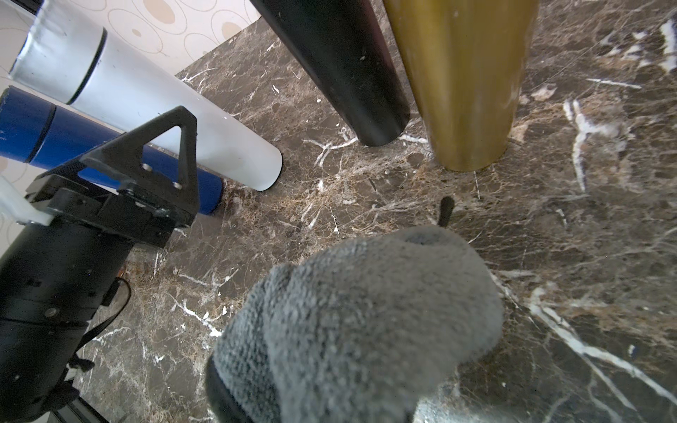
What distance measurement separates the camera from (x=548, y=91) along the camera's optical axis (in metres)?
0.195

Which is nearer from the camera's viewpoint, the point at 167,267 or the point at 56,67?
the point at 56,67

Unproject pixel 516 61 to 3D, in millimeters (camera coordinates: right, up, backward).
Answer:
(91, 70, -119)

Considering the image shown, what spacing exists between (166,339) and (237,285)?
167mm

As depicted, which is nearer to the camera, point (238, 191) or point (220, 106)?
point (238, 191)

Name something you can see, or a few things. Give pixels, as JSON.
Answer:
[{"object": "grey fleecy cloth", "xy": [358, 322]}]

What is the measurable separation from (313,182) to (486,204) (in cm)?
18.5

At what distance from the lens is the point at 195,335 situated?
0.335 metres

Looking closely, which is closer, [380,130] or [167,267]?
[380,130]

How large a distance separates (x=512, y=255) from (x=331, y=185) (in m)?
0.182

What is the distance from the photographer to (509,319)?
0.171 m

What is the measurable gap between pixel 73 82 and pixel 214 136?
100 mm

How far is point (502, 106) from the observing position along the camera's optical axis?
143mm

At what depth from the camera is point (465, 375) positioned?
0.575ft

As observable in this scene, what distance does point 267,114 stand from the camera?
382mm

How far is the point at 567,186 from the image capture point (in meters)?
0.174

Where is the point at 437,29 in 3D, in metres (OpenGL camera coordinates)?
(0.043, 0.072, -0.101)

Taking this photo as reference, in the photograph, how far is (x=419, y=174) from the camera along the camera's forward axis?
23.2 centimetres
